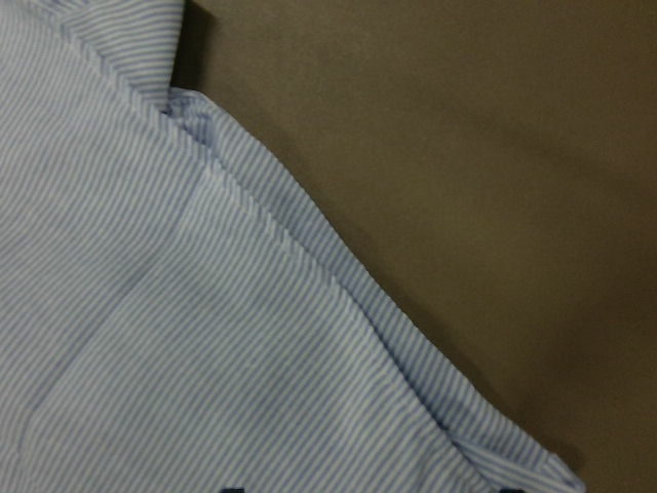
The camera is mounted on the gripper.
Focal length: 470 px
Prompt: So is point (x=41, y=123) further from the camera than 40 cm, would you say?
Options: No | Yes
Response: No

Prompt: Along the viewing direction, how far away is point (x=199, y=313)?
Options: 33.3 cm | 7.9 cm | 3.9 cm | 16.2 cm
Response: 16.2 cm

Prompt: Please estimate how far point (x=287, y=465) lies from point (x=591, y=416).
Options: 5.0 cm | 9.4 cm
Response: 9.4 cm

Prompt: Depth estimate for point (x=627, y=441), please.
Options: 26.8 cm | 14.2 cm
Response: 14.2 cm

